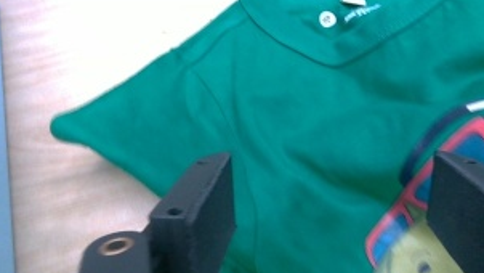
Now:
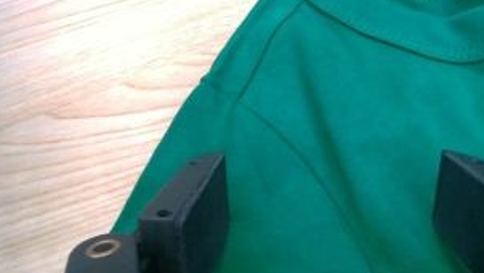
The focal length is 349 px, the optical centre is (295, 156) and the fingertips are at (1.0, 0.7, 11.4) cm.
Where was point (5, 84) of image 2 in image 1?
[51, 101]
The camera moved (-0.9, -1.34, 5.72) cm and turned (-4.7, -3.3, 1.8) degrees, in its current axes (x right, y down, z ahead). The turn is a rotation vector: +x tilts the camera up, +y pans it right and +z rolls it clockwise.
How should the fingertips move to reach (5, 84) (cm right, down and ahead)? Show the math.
Same point in image 1: (51, 101)
Lens distortion: small
With the camera's turn undone = (51, 101) rotated by (4.7, 3.3, -1.8) degrees = (74, 81)
Shift in x = 74 - 5 = 69 px
Pixels from centre = 74 - 295 = -221 px
Depth = (focal length * move right - pixels from centre * move ahead) / shift = (349 * (-0.9) - (-221) * 5.72) / 69 = (-314.1 - (-1264.12)) / 69 = 950.02 / 69 = 13.8 cm
Right of the camera = (x - centre x) * depth / focal length = (5 - 295) * 13.8 / 349 = -11.5 cm
Down from the camera = (y - centre y) * depth / focal length = (84 - 156) * 13.8 / 349 = -2.8 cm
Offset = (right, down, depth) - fingertips = (-11.5, -2.8, 13.8) - (1.0, 0.7, 11.4) = (-12.5, -3.5, 2.4) cm
Between the fingers? no
